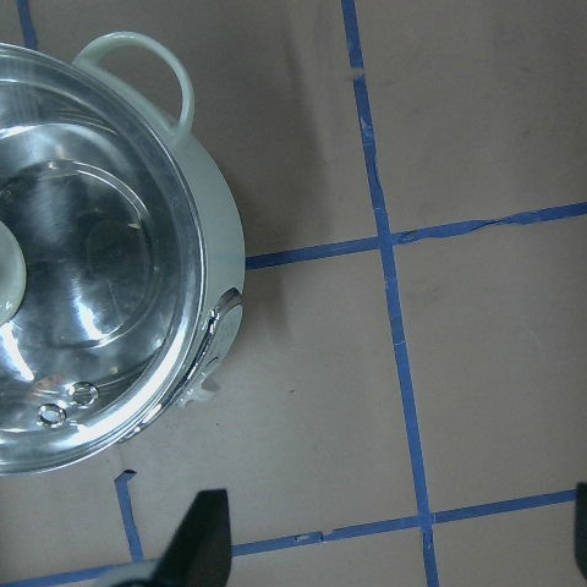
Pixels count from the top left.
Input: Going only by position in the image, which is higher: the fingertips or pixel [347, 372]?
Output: pixel [347, 372]
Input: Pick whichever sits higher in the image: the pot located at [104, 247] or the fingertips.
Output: the pot located at [104, 247]
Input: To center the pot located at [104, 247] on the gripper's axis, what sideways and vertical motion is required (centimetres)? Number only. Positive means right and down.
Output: -19.4, -6.8
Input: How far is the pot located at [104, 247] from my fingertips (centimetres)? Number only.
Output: 32.7
